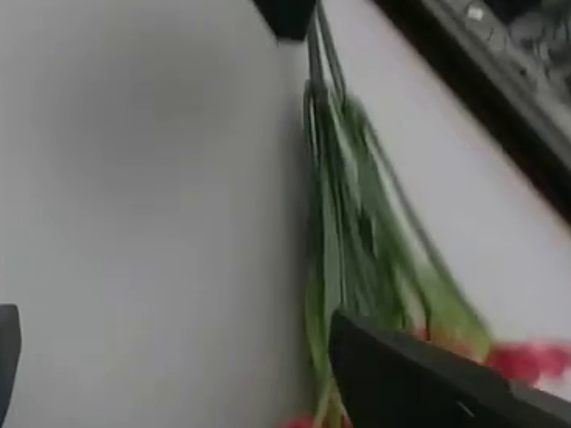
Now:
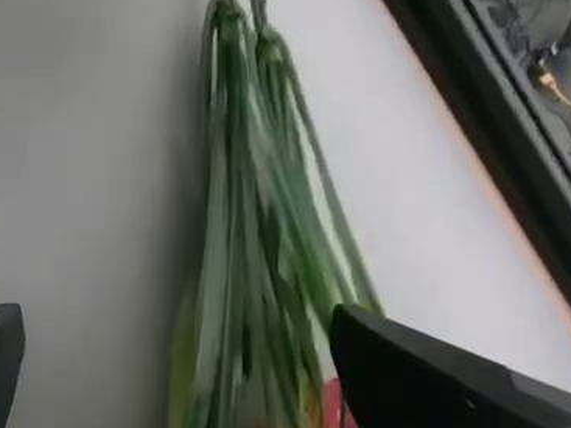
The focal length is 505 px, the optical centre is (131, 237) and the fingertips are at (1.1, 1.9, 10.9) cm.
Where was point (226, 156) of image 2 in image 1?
[330, 180]
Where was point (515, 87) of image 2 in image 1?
[546, 122]
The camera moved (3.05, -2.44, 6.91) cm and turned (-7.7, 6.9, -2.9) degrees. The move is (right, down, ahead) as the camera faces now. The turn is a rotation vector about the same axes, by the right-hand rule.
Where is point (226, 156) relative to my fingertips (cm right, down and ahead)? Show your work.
In image 1: (330, 180)
Lens distortion: small
With the camera's turn undone = (330, 180) rotated by (7.7, -6.9, 2.9) degrees = (270, 122)
Parallax in x = 270 - 226 = 44 px
Pixels from centre = 270 - 131 = 139 px
Depth = (focal length · move right - pixels from centre · move ahead) / parallax = (505 · 3.05 - 139 · 6.91) / 44 = (1540.25 - 960.49) / 44 = 579.76 / 44 = 13.2 cm
Right of the camera = (x - centre x) · depth / focal length = (226 - 131) · 13.2 / 505 = 2.5 cm
Down from the camera = (y - centre y) · depth / focal length = (156 - 237) · 13.2 / 505 = -2.1 cm
From the fingertips = (right, down, depth) - fingertips = (2.5, -2.1, 13.2) - (1.1, 1.9, 10.9) = (1.4, -4.0, 2.3) cm
Would closing now pinch that exact spot? no
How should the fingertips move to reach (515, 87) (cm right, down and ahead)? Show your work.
In image 1: (546, 122)
Lens distortion: small
With the camera's turn undone = (546, 122) rotated by (7.7, -6.9, 2.9) degrees = (472, 80)
Parallax in x = 472 - 515 = -43 px
Pixels from centre = 472 - 131 = 341 px
Depth = (focal length · move right - pixels from centre · move ahead) / parallax = (505 · 3.05 - 341 · 6.91) / (-43) = (1540.25 - 2356.31) / (-43) = -816.06 / (-43) = 19.0 cm
Right of the camera ≈ 14.6 cm
Down from the camera ≈ -5.8 cm
From the fingertips = (right, down, depth) - fingertips = (14.6, -5.8, 19.0) - (1.1, 1.9, 10.9) = (13.5, -7.7, 8.1) cm
Would closing now pinch that exact spot? no
